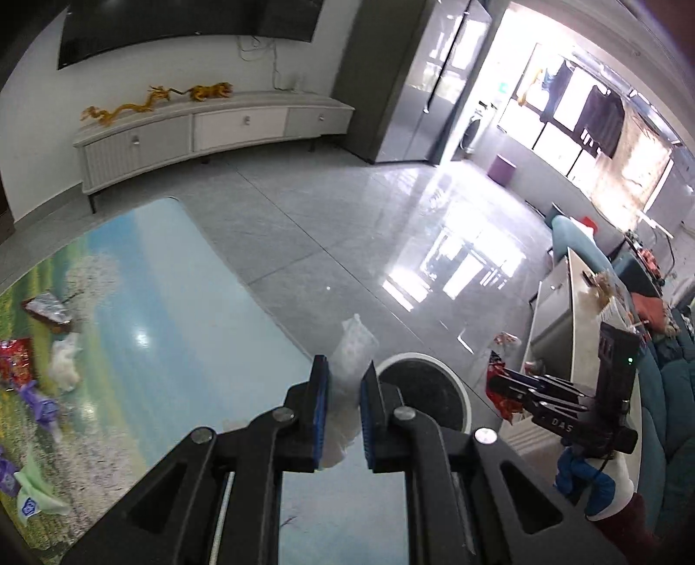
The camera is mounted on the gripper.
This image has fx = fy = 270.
Which of the spot at (470, 414) and the white crumpled tissue at (354, 347) is the camera farther from?
(A) the spot at (470, 414)
(B) the white crumpled tissue at (354, 347)
(A) the spot at (470, 414)
Give me the range from the camera to the tabletop at (182, 313).
(A) 45.9 centimeters
(B) 25.6 centimeters
(B) 25.6 centimeters
Give me the direct distance from the tabletop at (182, 313) to the white crumpled tissue at (354, 347).
(A) 6.1 centimeters
(B) 12.0 centimeters
(C) 23.2 centimeters
(C) 23.2 centimeters
How far is the white-rimmed trash bin at (434, 393) from me, looking through this camera?
(A) 121.4 centimeters
(B) 12.5 centimeters
(C) 26.7 centimeters
(D) 56.9 centimeters
(D) 56.9 centimeters
Tell me the distance from the viewpoint to the spot at (361, 311).
(A) 93.1 centimeters
(B) 269.7 centimeters
(C) 158.5 centimeters
(D) 54.7 centimeters
(A) 93.1 centimeters
